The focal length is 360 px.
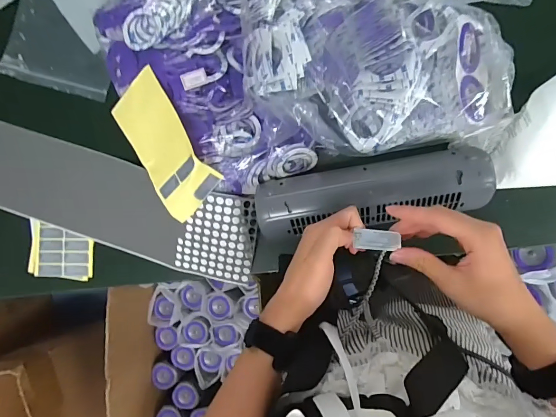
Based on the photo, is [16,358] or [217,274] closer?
[217,274]

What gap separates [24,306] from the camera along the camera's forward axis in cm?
105.0

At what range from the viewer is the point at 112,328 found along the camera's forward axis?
837 mm

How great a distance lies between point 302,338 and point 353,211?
13.0 cm

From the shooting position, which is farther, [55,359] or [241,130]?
[55,359]

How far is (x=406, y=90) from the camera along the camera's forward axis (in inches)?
17.41

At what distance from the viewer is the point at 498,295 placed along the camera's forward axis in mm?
282

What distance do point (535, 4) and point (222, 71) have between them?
0.452 meters

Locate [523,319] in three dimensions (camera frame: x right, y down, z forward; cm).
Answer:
(19.5, 8.8, 27.6)

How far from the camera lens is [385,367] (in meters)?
0.316

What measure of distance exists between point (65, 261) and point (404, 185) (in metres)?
0.558

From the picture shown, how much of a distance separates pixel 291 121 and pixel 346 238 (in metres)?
0.217

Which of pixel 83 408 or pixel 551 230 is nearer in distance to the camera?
pixel 551 230

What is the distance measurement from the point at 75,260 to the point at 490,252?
61.5cm

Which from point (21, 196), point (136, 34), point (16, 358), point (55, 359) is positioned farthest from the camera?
point (55, 359)

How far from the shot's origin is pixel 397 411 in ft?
0.946

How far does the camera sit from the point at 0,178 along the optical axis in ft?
2.225

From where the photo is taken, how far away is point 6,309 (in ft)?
3.340

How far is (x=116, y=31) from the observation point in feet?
1.808

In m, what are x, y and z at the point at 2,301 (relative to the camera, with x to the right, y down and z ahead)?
(-0.779, 0.265, 1.008)

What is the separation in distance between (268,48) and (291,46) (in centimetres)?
3.1

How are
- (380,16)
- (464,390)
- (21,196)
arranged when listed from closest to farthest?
(464,390) → (380,16) → (21,196)

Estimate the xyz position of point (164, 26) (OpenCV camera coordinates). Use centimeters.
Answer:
(-16.2, -26.0, 52.2)
